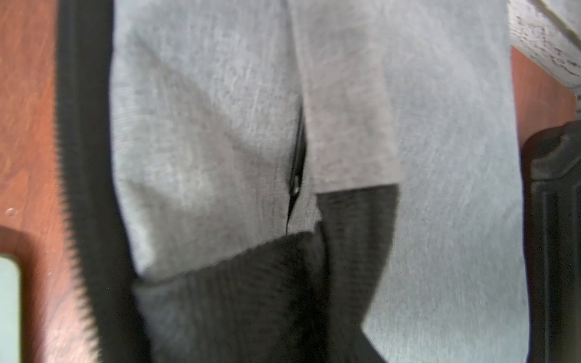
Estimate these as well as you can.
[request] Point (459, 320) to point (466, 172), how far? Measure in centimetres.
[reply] roughly 9 cm
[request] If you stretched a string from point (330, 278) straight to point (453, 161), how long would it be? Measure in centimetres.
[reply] roughly 11 cm
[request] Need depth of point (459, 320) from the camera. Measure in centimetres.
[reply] roughly 13 cm
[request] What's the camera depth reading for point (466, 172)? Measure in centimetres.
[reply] roughly 13 cm
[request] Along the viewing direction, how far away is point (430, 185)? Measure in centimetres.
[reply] roughly 12 cm
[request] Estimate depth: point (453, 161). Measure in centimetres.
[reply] roughly 13 cm
